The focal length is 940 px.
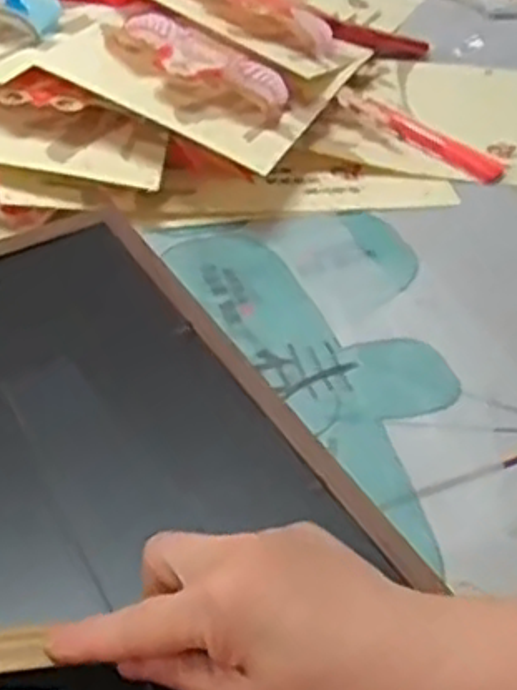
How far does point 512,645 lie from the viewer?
321mm

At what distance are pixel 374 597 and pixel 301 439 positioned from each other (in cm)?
13.4

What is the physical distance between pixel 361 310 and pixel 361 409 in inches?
3.69

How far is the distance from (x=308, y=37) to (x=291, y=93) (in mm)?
79

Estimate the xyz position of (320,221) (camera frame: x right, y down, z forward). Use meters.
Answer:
(0.041, -0.084, 0.659)

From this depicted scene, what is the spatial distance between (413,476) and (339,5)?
0.550m

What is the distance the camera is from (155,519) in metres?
0.418

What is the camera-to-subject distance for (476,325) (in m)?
0.603

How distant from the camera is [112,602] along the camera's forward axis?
1.273 feet

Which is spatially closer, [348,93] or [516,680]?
[516,680]

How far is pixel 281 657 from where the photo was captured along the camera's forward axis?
31.1 cm

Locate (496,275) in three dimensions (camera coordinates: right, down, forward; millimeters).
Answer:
(155, -45, 636)

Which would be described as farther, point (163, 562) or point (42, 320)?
point (42, 320)

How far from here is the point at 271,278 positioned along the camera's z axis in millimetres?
608

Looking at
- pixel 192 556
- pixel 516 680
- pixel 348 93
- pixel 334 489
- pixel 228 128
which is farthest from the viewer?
pixel 348 93

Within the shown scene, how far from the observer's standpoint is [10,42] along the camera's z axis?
66.4cm

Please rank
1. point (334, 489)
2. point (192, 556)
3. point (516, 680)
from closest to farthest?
1. point (516, 680)
2. point (192, 556)
3. point (334, 489)

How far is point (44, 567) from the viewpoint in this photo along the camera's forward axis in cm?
40.0

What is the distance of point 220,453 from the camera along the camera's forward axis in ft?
1.457

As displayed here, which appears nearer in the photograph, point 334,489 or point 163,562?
point 163,562

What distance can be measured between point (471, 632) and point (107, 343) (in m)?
0.232

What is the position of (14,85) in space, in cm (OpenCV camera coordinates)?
(-16.2, -17.1, 62.5)
